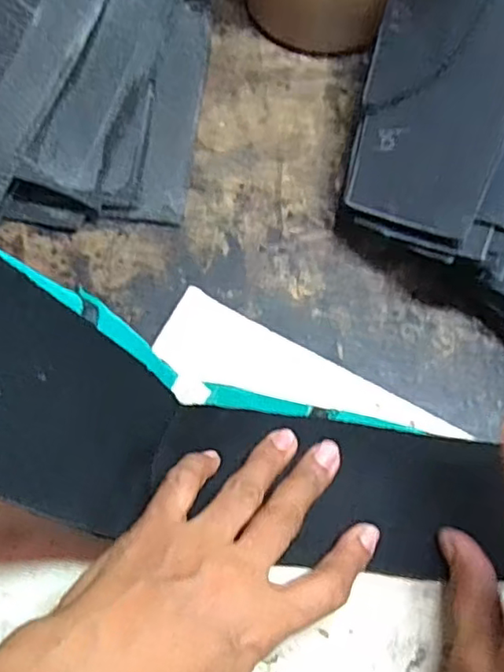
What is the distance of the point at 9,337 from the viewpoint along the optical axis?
0.204 meters

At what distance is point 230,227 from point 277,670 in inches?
10.05

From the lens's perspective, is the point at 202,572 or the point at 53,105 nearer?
the point at 202,572

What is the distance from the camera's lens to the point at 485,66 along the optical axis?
0.361 m

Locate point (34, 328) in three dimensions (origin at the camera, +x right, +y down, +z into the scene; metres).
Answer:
(-0.080, -0.003, 0.217)

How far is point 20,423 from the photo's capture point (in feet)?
0.689

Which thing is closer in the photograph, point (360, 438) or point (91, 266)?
point (360, 438)

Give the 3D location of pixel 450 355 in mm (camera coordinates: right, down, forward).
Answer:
(114, 14, 371)

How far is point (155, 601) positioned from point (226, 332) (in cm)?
15.8

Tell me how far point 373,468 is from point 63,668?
0.578ft

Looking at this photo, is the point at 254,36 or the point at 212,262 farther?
the point at 254,36

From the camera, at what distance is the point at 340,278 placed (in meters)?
0.383

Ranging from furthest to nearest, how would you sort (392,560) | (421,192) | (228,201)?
1. (228,201)
2. (421,192)
3. (392,560)

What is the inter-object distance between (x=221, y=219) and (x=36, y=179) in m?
0.113

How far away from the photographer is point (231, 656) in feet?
0.699

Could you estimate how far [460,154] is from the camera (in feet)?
1.175

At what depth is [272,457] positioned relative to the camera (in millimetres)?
287

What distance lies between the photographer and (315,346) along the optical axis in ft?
1.184

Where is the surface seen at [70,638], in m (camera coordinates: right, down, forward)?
(-0.063, 0.106, 0.191)

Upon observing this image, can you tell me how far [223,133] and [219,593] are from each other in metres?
0.304

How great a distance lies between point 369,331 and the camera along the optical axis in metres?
0.371

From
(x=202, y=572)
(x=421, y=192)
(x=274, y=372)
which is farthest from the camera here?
(x=421, y=192)

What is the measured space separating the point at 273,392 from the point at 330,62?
25.7 centimetres
